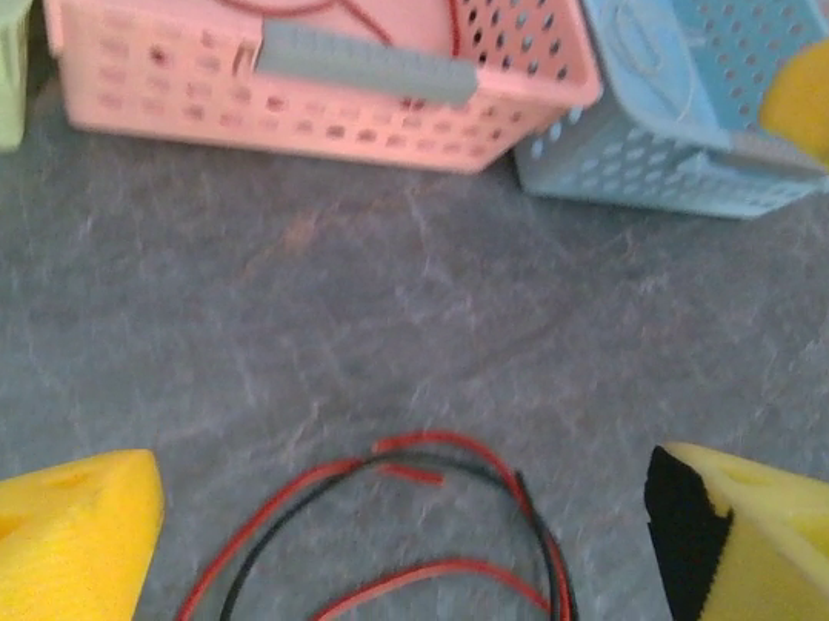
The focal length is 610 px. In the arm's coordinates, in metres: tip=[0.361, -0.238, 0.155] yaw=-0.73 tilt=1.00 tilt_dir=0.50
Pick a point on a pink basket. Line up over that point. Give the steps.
Pink basket: at (165, 63)
Going straight down, the gripper lands at: (220, 521)
Error right in the image ≈ -0.046 m
Error up in the image ≈ 0.137 m
Image right, in the arm's axes = (cos(yaw), sin(yaw)) = (cos(-0.73), sin(-0.73)) = (0.745, -0.667)
Image up, in the arm's axes = (-sin(yaw), cos(yaw)) = (0.667, 0.745)
Move = error right × image right + error up × image up = -0.046 × (0.745, -0.667) + 0.137 × (0.667, 0.745) = (0.057, 0.133) m
New position = tip + move = (0.361, -0.238) + (0.057, 0.133) = (0.418, -0.105) m
Distance to move = √(0.057² + 0.133²) = 0.145 m
Lined up before the move (within 0.02 m)? 0.145 ≥ 0.02, so no
